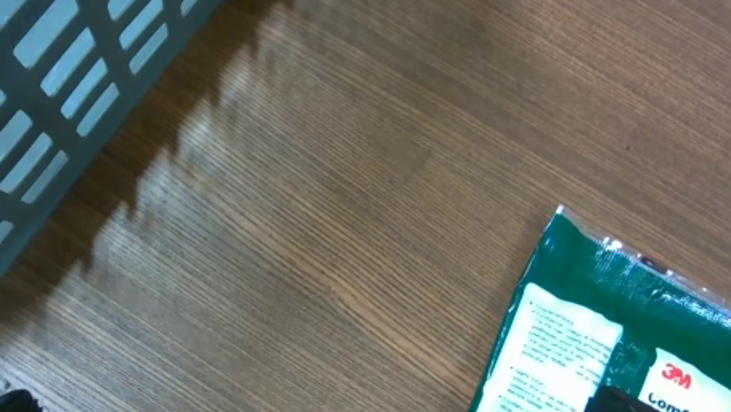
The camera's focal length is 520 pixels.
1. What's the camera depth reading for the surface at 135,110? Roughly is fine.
~276mm
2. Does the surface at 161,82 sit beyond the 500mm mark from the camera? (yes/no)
no
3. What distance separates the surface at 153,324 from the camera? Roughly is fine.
~249mm
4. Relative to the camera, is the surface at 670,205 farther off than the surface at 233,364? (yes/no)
yes
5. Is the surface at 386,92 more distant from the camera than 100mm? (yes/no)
yes
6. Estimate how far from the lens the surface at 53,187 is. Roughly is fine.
~225mm
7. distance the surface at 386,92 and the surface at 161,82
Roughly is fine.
~126mm
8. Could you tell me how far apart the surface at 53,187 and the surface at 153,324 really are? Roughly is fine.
~80mm
